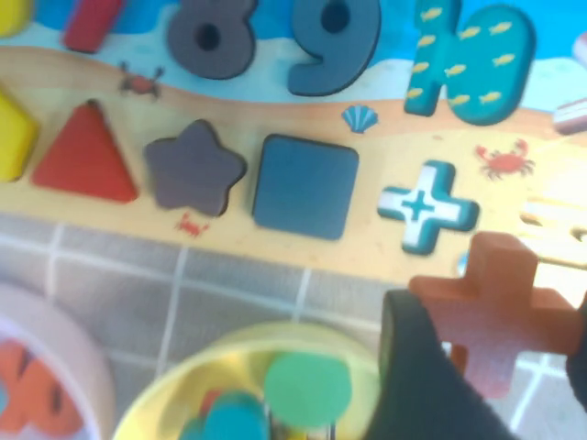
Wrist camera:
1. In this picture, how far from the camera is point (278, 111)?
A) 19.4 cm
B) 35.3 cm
A
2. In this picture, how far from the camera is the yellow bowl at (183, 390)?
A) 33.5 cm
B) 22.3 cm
B
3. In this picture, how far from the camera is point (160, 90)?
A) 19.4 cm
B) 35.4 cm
A
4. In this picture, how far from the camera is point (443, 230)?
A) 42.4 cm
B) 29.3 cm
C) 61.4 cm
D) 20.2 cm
D
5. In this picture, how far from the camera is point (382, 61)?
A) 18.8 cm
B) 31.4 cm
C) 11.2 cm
A
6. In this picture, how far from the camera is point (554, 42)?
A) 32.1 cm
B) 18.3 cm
B
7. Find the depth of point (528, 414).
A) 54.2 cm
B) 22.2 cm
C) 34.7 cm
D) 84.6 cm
B
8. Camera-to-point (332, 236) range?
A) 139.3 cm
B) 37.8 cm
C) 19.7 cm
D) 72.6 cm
C
